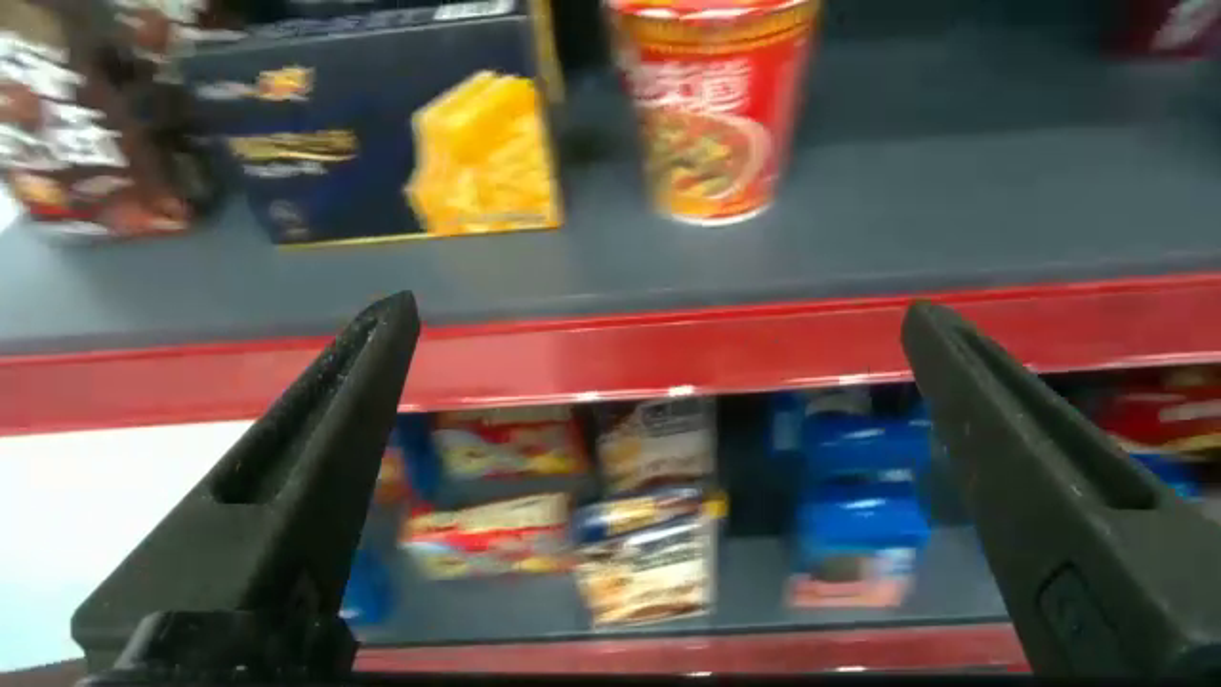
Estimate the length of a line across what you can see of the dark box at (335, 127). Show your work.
Physical size ≈ 15.8 cm
Opposite edges: (216, 136), (547, 112)
Size in the image = √((547 - 216)² + (136 - 112)²) = 332 px
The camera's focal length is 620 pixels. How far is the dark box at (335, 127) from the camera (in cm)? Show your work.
Distance = focal length × physical size / size in the image = 620 × 15.8 / 332 = 29.5 cm
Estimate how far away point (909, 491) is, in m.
0.515
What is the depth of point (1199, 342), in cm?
27.7
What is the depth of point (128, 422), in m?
0.322
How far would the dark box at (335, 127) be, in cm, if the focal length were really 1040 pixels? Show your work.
Distance = focal length × physical size / size in the image = 1040 × 15.8 / 332 = 49.5 cm
